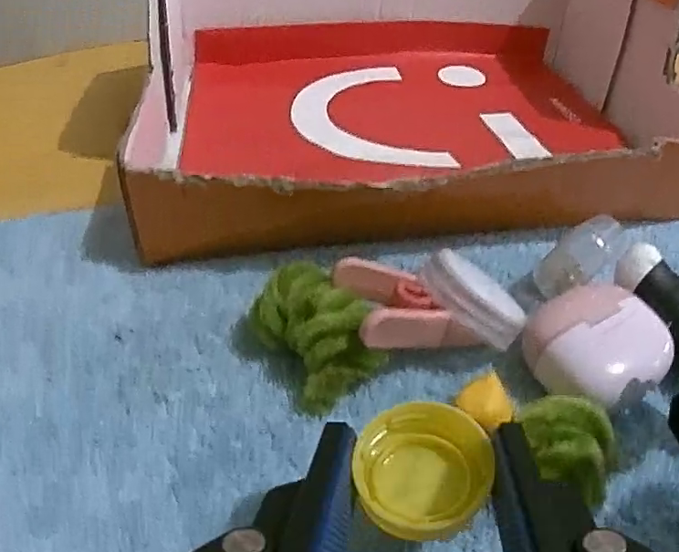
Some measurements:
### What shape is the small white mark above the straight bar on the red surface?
A rounded oval

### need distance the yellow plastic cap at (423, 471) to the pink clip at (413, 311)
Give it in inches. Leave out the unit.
2.3

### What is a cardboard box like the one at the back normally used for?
It is normally used for storing or shipping things.

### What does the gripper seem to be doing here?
Picking up a yellow cap

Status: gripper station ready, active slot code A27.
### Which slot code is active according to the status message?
The active slot code is A27.

